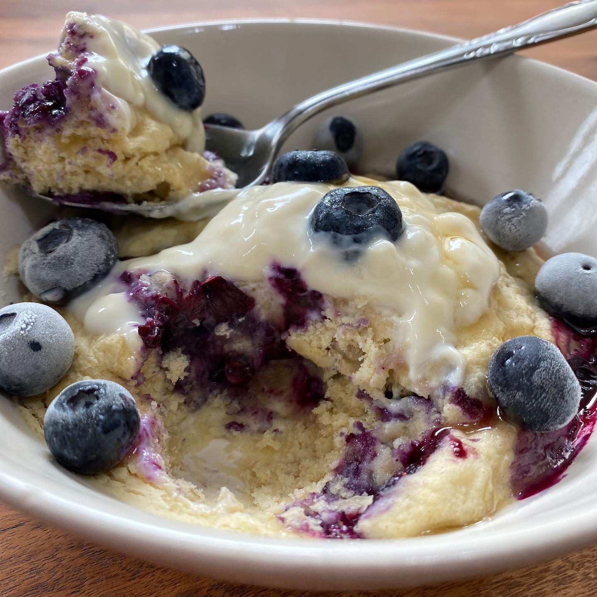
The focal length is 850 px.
### Before the grasp: does the blueberry at column 66, row 258 fit within a 2.8 centimetres grip aperture? True or false?
true

